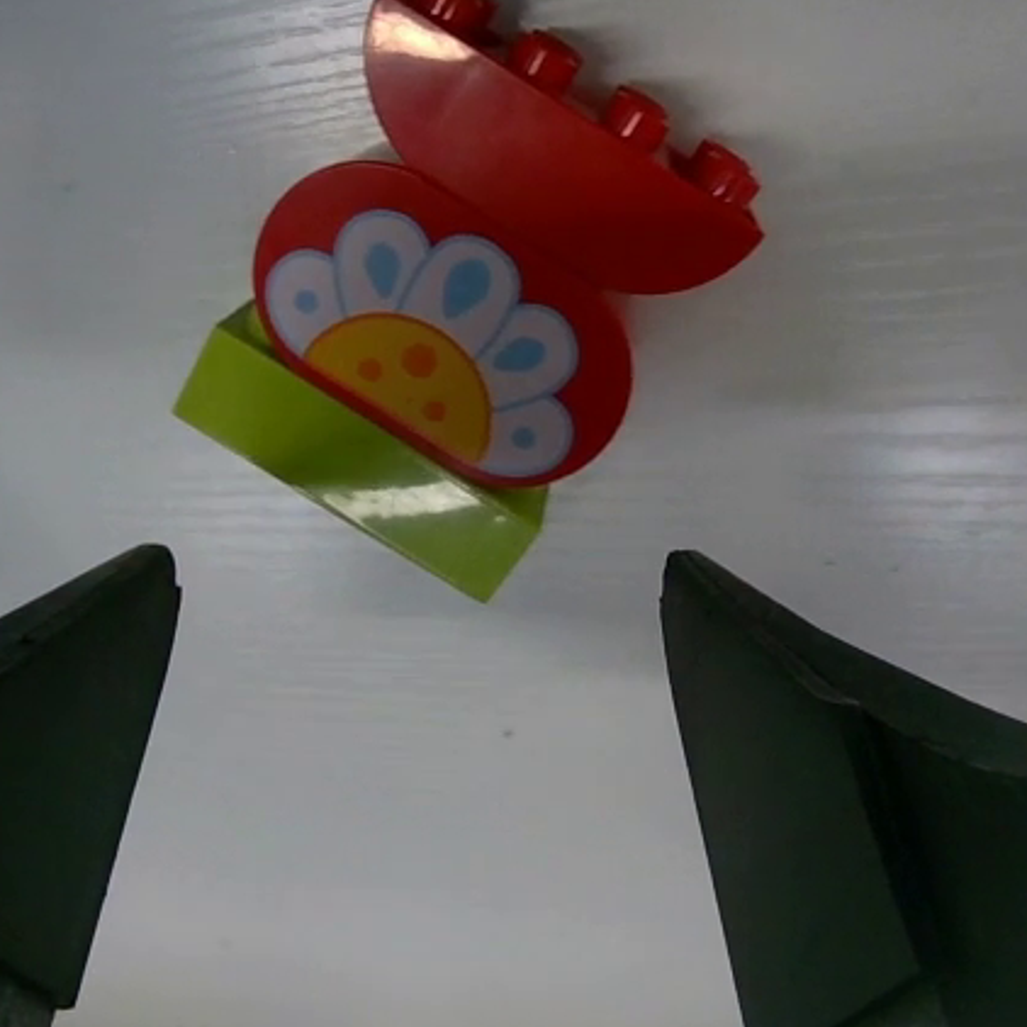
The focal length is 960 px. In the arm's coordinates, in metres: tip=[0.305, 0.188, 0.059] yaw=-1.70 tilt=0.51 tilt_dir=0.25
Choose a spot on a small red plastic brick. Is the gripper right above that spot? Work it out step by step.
Small red plastic brick: at (536, 54)
Going straight down, the gripper lands at: (435, 529)
Error right in the image ~ 0.015 m
Error up in the image ~ 0.074 m
Image right, in the arm's axes = (cos(yaw), sin(yaw)) = (cos(-1.70), sin(-1.70)) = (-0.129, -0.992)
Image up, in the arm's axes = (-sin(yaw), cos(yaw)) = (0.992, -0.129)
Move = error right * image right + error up * image up = 0.015 * (-0.129, -0.992) + 0.074 * (0.992, -0.129) = (0.071, -0.024) m
New position = tip + move = (0.305, 0.188) + (0.071, -0.024) = (0.376, 0.164) m
Length of the move = sqrt(0.071**2 + (-0.024)**2) = 0.075 m
Lined up (within 0.02 m)? 0.075 >= 0.02, so no
